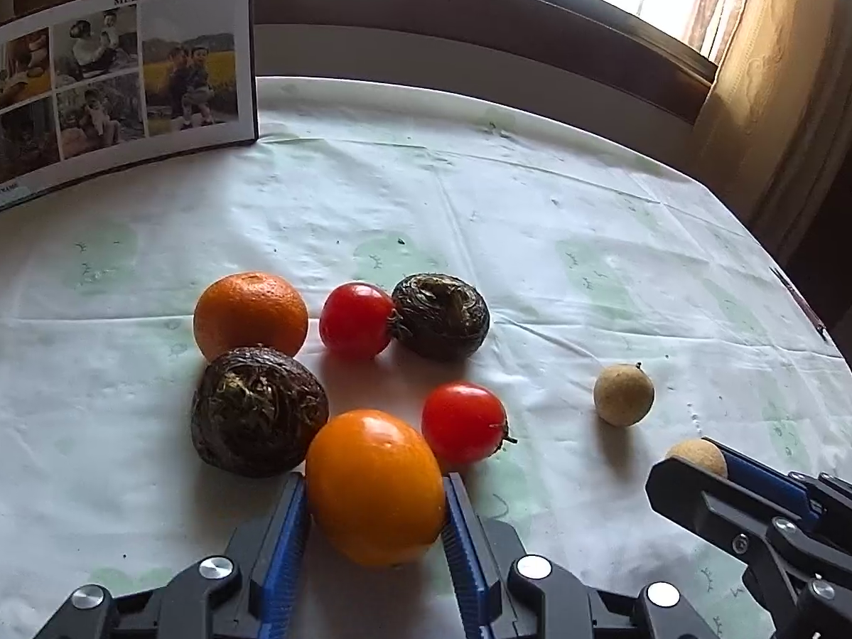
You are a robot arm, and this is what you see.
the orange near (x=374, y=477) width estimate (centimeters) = 3
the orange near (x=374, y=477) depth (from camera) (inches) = 4
